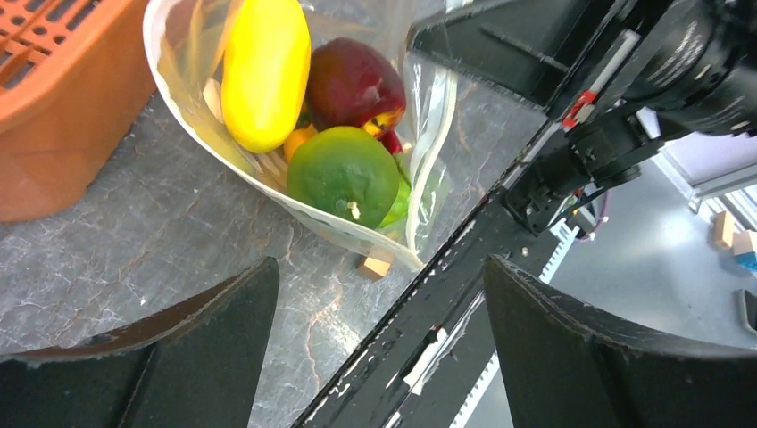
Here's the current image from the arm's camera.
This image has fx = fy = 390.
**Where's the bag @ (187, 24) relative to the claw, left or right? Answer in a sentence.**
From the hand's current position, the bag @ (187, 24) is to the left.

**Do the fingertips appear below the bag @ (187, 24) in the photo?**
Yes.

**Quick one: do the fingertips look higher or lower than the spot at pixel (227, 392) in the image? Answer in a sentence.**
In the image, the fingertips appear higher than the spot at pixel (227, 392).

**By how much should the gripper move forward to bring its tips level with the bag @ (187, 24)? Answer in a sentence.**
The forward distance from the fingertips along the approach axis to the bag @ (187, 24) is 105 mm.

